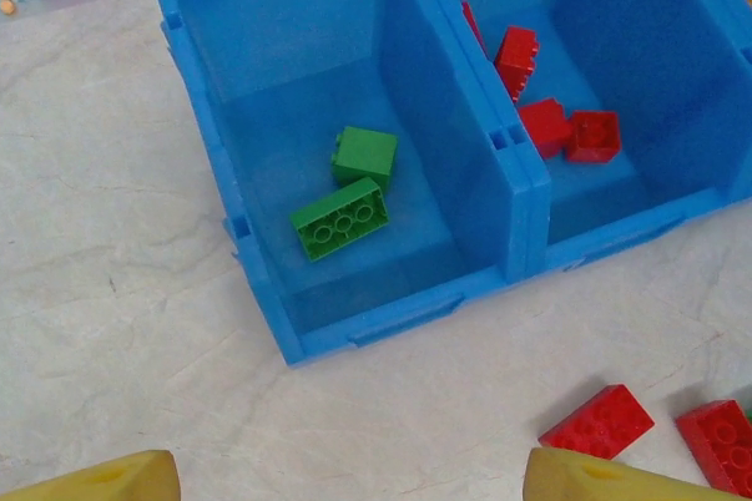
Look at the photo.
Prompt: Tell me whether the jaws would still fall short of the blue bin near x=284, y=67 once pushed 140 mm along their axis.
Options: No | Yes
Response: Yes

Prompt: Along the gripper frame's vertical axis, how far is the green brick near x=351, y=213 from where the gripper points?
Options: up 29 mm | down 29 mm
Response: down 29 mm

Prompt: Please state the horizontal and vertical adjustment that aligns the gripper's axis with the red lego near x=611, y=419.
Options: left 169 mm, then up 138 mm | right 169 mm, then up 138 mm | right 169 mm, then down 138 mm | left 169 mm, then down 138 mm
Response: right 169 mm, then down 138 mm

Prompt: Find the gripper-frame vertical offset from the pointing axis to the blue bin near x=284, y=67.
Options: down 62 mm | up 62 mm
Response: up 62 mm

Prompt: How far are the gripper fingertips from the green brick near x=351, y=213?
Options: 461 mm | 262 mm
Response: 262 mm

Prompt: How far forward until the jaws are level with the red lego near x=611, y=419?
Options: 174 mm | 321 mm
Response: 174 mm

